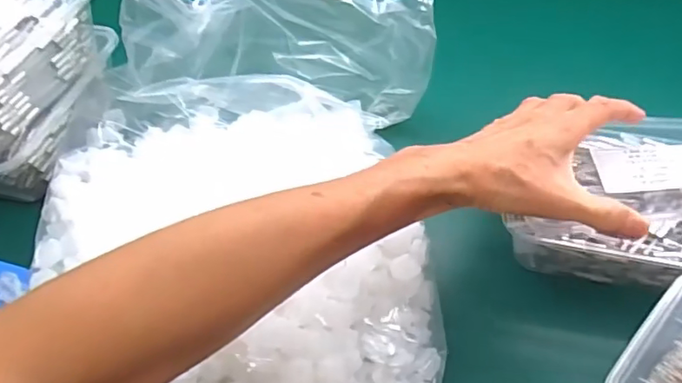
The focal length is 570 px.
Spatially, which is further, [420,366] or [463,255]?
[463,255]

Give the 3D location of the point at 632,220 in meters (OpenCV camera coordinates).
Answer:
(0.169, 0.017, 0.319)

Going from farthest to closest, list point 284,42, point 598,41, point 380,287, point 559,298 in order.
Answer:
point 598,41 > point 284,42 > point 559,298 > point 380,287

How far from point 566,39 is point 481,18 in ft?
0.439

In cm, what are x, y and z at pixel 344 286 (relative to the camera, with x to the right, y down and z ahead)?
(0.3, 5.9, 35.9)

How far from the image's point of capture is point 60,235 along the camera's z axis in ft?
1.323

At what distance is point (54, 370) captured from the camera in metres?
0.205

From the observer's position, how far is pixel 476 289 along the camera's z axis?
0.441 metres

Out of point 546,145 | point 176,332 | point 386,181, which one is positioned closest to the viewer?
point 176,332

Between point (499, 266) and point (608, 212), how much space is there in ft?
0.478

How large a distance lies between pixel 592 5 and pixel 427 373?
0.686 metres

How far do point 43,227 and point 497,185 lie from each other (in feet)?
1.036

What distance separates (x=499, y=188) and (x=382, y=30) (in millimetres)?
210

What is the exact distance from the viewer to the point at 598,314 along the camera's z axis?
417mm

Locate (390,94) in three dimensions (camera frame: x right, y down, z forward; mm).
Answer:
(45, -86, 501)

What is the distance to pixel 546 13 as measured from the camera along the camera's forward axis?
0.843 m

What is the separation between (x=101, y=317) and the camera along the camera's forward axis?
0.214 metres

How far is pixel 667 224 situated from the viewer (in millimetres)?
357

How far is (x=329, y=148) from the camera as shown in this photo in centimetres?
49.3

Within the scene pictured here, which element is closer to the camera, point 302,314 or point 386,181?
point 386,181

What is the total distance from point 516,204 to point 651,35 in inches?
25.18

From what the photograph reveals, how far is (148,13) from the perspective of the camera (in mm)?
453
